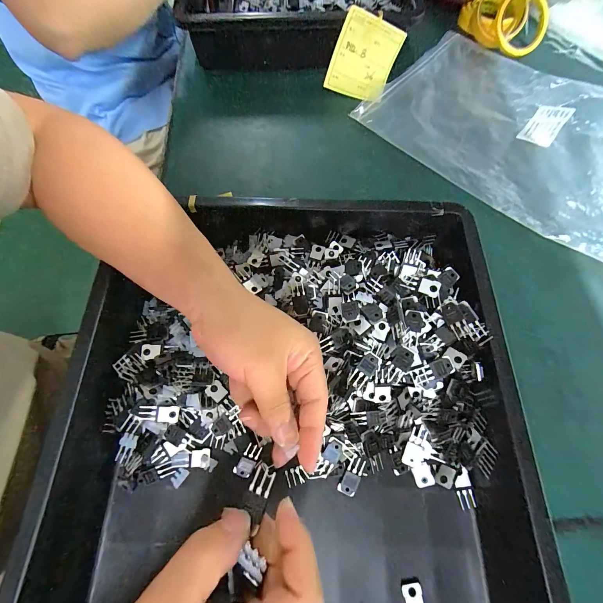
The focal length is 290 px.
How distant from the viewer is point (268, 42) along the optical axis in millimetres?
462

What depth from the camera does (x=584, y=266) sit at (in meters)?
0.367

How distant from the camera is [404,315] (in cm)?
26.2

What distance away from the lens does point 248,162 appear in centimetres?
42.2

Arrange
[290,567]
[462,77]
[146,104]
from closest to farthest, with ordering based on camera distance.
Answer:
[290,567]
[462,77]
[146,104]

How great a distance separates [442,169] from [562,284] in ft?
0.708

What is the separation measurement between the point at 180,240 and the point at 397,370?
0.710ft

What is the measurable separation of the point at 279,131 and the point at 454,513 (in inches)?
20.14

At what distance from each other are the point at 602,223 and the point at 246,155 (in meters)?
0.499

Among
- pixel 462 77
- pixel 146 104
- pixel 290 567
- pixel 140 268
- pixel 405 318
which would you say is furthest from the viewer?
pixel 146 104

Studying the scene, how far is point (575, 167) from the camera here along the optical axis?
1.348ft

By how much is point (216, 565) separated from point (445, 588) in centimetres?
22.1

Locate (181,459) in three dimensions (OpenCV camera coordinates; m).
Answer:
(-0.113, 0.149, 0.271)

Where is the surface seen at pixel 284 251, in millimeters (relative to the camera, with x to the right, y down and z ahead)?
(-19, -56, 322)

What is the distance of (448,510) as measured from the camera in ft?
0.855

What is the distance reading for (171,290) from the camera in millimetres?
220

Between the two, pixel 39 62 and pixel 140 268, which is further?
pixel 39 62

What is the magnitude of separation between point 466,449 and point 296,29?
0.611 metres

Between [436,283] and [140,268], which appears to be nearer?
[140,268]

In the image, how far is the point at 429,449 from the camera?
268 mm

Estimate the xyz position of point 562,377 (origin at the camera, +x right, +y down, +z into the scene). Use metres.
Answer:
(0.284, 0.083, 0.314)

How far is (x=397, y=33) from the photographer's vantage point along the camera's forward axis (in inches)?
17.28

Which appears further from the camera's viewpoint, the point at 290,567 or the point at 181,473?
the point at 181,473
